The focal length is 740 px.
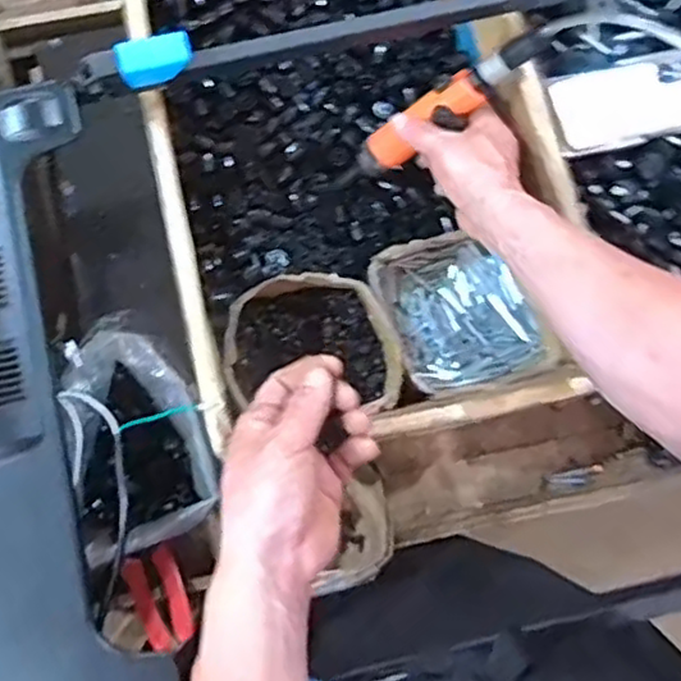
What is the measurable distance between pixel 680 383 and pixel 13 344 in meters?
0.441

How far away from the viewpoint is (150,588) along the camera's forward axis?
76.2cm

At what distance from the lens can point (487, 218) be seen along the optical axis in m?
0.622

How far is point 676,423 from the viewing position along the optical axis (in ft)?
1.666

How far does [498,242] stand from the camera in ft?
2.035

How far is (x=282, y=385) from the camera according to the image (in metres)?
0.556

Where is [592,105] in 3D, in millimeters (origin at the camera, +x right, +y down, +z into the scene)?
(251, -242, 776)

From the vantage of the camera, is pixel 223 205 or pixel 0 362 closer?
pixel 0 362

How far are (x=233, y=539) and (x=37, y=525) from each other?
15.7cm

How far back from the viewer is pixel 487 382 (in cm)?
75.5

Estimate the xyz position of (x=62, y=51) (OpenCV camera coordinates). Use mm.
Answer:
(-314, -326, 763)

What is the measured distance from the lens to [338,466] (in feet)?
1.817

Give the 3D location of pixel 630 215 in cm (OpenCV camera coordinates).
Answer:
(28.4, -13.1, 79.2)

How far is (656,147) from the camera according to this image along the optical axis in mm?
796

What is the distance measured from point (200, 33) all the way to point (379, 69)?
0.195m

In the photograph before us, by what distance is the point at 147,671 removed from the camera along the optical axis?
54.6 centimetres

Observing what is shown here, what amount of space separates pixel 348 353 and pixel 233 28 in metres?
0.359

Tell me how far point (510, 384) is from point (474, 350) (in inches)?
2.51

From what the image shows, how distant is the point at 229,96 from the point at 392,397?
342mm
